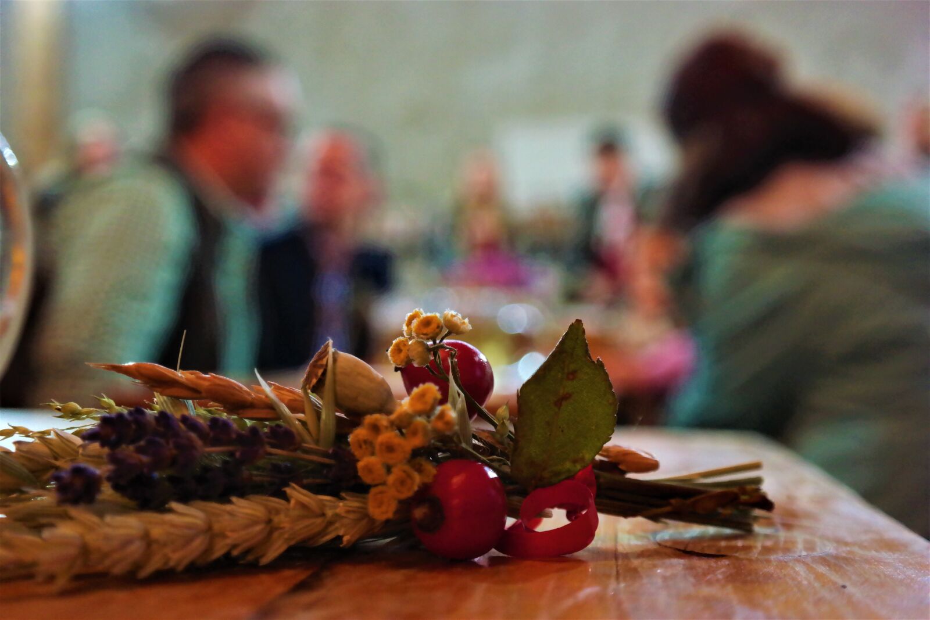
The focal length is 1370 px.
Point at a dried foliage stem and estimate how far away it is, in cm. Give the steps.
Position in the image: (209, 390)
Opposite edges: (90, 365), (302, 408)
Size in the image = √((302 - 90)² + (408 - 365)²) = 216 px
Real size ≈ 4.6 cm
Distance from the camera = focal length × real size / size in the image = 1370 × 4.6 / 216 = 29.2 cm
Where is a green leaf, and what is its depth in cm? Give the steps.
Position in the image: (562, 413)
Opposite edges: (539, 485), (583, 325)
Size in the image = √((583 - 539)² + (485 - 325)²) = 166 px
Real size ≈ 3.6 cm
Distance from the camera = focal length × real size / size in the image = 1370 × 3.6 / 166 = 29.7 cm
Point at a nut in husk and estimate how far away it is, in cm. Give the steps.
Position in the image: (351, 384)
Opposite edges: (311, 359), (393, 409)
Size in the image = √((393 - 311)² + (409 - 359)²) = 96 px
Real size ≈ 2.1 cm
Distance from the camera = focal length × real size / size in the image = 1370 × 2.1 / 96 = 30.0 cm
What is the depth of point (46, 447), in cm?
28.5
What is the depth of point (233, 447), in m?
0.283
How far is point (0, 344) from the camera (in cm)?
31.9
